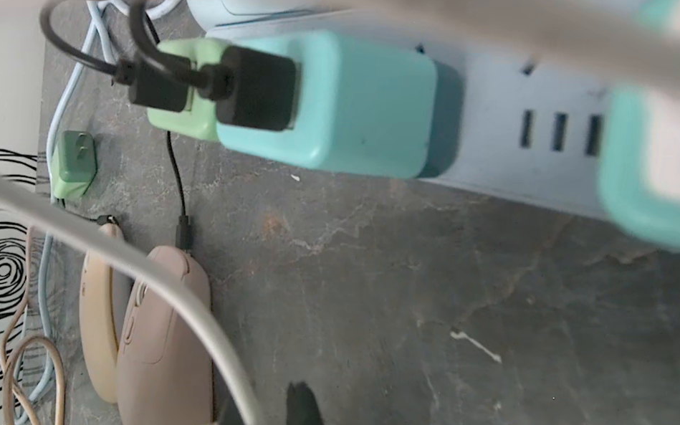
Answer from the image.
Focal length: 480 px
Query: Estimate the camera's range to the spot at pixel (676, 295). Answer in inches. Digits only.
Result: 4.7
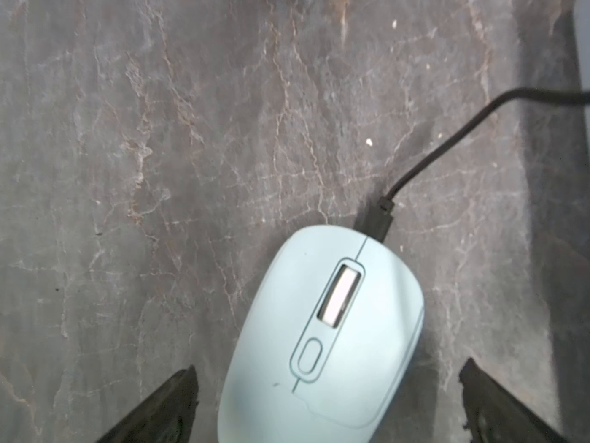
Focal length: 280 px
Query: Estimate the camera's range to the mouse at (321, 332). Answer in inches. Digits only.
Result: 3.6
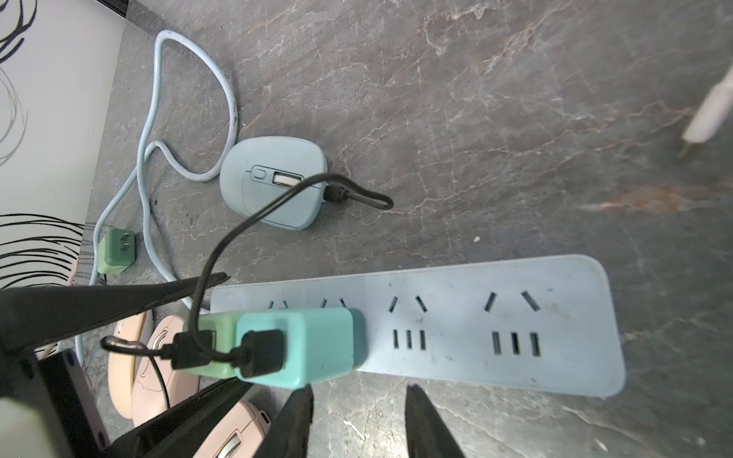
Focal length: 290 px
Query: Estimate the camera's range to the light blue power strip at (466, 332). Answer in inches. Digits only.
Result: 4.7
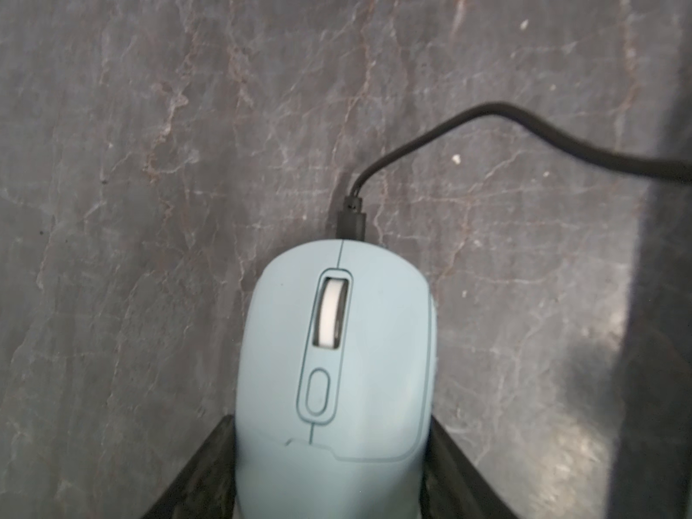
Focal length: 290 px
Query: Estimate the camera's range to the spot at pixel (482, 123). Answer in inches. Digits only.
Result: 4.1
